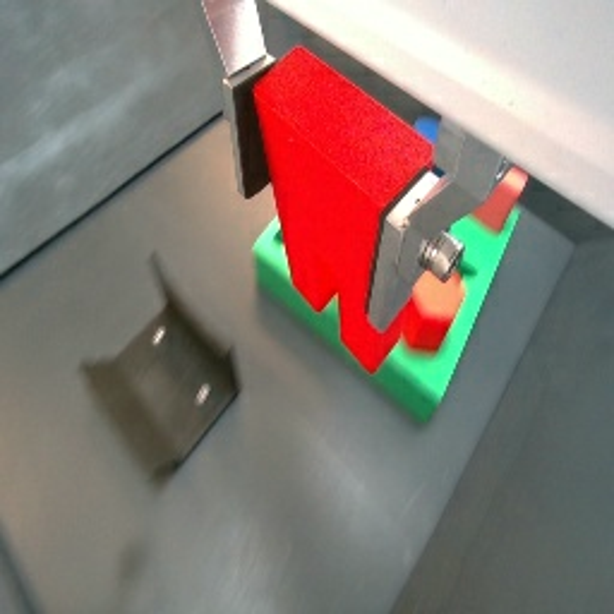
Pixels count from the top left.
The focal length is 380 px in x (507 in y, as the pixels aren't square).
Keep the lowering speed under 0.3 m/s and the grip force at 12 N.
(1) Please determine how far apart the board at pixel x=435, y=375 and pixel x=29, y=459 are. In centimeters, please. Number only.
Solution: 40
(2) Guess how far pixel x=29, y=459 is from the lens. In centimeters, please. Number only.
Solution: 36
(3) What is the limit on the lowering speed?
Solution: 0.3 m/s
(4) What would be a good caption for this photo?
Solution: A gripper holds a notched red block above a green base on a grey surface.
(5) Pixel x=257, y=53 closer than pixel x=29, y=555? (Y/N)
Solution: Y
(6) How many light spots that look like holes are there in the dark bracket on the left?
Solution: Two
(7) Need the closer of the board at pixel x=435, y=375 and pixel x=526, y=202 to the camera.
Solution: board at pixel x=435, y=375
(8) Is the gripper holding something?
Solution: Yes, it is.
